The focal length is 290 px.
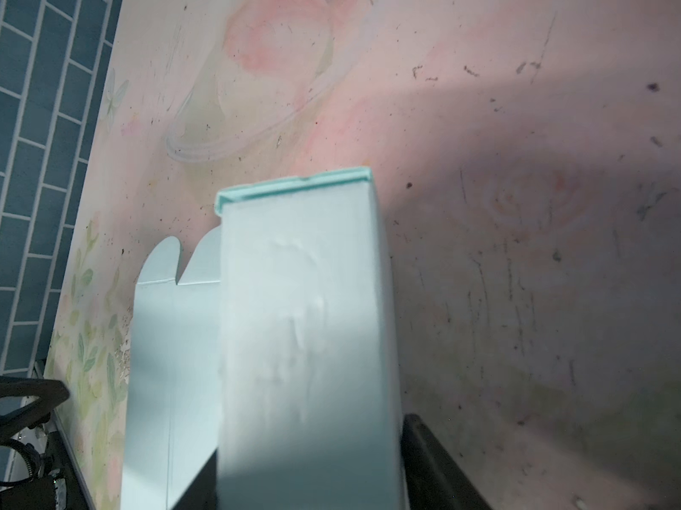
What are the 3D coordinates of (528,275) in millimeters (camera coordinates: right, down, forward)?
(81, 8, 130)

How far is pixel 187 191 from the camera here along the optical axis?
0.297 meters

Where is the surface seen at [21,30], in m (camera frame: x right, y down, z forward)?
(-0.526, -0.347, 0.459)

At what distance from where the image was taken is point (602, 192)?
121 millimetres

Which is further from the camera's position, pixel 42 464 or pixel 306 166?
pixel 42 464

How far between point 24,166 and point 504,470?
2.506 feet

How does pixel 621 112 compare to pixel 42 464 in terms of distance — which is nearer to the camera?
pixel 621 112

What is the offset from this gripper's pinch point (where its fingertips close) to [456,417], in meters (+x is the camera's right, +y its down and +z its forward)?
(0.060, 0.017, 0.043)

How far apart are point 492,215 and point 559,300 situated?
0.043 m

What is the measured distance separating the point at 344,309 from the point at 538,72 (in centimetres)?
14.6

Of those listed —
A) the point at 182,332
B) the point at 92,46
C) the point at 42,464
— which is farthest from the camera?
the point at 92,46

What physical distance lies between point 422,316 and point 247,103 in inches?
9.06

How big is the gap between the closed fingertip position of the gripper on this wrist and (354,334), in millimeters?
47

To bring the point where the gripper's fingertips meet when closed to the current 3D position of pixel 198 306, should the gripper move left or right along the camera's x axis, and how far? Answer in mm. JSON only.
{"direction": "left", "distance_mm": 86}

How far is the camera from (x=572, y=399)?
0.116 m

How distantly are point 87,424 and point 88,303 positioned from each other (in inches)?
6.36

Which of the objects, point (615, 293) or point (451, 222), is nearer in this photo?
point (615, 293)

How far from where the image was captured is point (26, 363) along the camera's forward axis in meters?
0.528

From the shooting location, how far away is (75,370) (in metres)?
0.414

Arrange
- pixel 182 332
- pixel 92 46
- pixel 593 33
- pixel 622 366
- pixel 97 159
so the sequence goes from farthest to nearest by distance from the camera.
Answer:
1. pixel 92 46
2. pixel 97 159
3. pixel 182 332
4. pixel 593 33
5. pixel 622 366

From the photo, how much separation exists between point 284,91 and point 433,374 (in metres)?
0.219

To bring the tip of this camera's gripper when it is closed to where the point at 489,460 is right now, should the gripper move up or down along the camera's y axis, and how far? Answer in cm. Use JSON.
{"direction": "down", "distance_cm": 3.0}

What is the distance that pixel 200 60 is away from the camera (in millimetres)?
319

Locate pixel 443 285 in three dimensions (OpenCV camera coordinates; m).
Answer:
(0.051, 0.015, 0.147)

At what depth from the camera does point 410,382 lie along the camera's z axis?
14.8 cm

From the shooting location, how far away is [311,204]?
73mm

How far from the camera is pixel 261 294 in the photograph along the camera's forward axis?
0.222 ft
